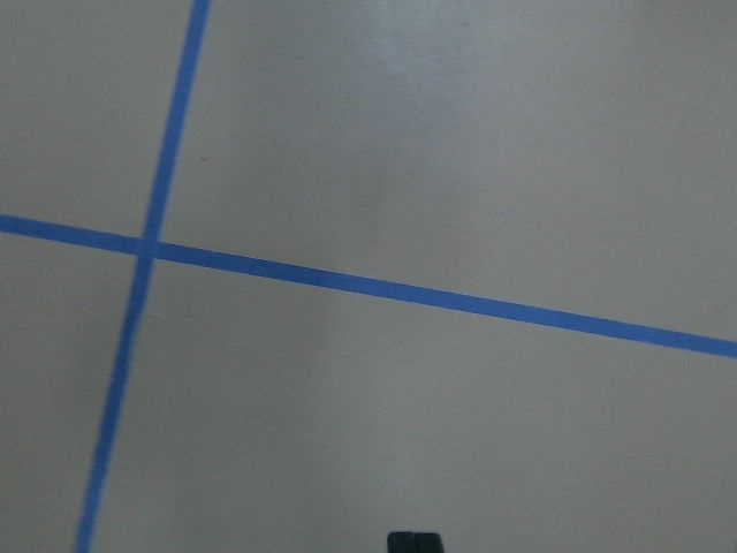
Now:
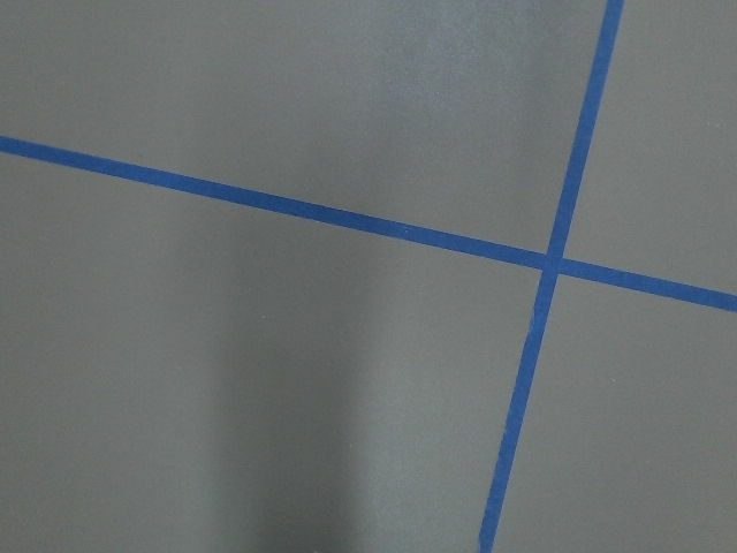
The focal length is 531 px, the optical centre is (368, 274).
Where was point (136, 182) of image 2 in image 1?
[426, 305]
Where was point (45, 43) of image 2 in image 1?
[319, 161]
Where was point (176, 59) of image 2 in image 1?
[464, 172]
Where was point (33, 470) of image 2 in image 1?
out of view
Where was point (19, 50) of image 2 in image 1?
[290, 170]
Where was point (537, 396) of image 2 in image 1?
out of view
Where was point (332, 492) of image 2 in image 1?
out of view
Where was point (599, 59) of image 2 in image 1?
out of view
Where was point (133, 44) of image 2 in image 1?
[416, 158]
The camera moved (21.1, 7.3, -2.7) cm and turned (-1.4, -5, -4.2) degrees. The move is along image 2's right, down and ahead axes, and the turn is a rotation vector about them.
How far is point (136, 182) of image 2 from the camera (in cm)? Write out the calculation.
In image 1: (426, 305)
Lens distortion: small
Without the rotation = (426, 305) rotated by (1.4, 5, 4.2) degrees = (471, 298)
Parallax in x = 471 - 136 = 335 px
Pixels from centre = 471 - 368 = 103 px
Depth = (focal length * move right - pixels from centre * move ahead) / parallax = (531 * 21.1 - 103 * (-2.7)) / 335 = (11204.1 - (-278.1)) / 335 = 11482.2 / 335 = 34.3 cm
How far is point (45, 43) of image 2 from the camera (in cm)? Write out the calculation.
In image 1: (319, 161)
Lens distortion: small
Without the rotation = (319, 161) rotated by (1.4, 5, 4.2) degrees = (374, 146)
Parallax in x = 374 - 45 = 329 px
Pixels from centre = 374 - 368 = 6 px
Depth = (focal length * move right - pixels from centre * move ahead) / parallax = (531 * 21.1 - 6 * (-2.7)) / 329 = (11204.1 - (-16.2)) / 329 = 11220.3 / 329 = 34.1 cm
